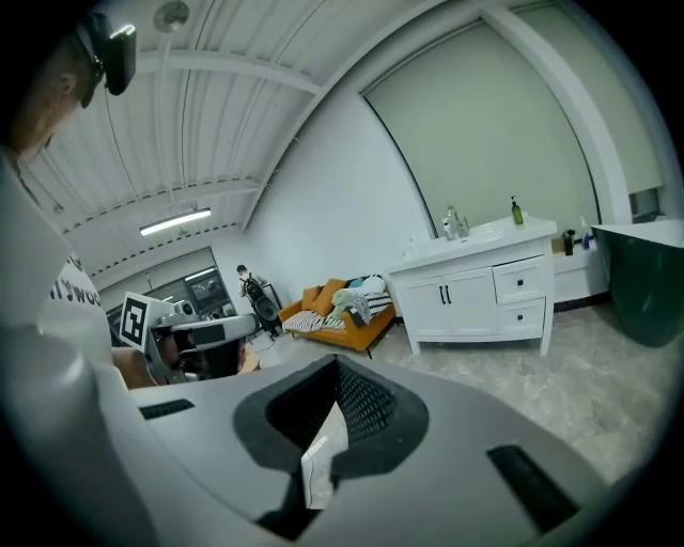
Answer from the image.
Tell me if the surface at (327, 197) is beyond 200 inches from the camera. no
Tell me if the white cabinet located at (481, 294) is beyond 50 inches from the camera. no
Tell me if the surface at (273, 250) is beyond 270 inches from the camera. no
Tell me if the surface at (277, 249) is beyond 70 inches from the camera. yes
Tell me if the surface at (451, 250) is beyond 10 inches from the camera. yes
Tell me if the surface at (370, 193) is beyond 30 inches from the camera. yes
